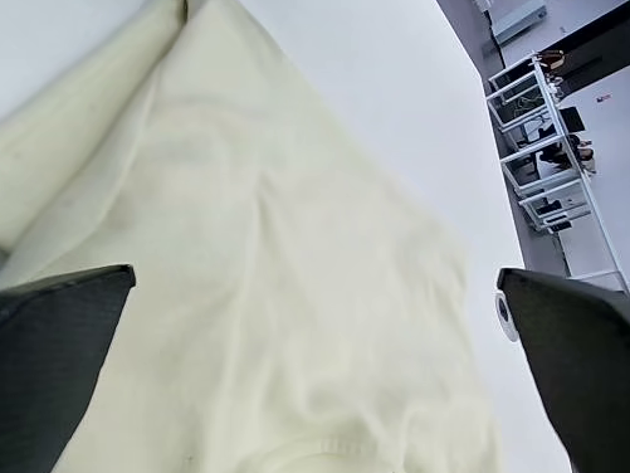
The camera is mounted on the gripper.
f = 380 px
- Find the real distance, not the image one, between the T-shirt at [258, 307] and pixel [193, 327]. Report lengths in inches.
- around 1.4 in
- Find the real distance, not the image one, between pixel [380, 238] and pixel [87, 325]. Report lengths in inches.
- around 9.2 in
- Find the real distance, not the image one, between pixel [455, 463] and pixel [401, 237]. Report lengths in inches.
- around 6.8 in
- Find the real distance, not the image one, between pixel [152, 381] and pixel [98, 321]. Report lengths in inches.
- around 2.3 in
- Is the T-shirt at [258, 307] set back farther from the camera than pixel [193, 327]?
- yes
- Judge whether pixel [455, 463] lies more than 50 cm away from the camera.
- no
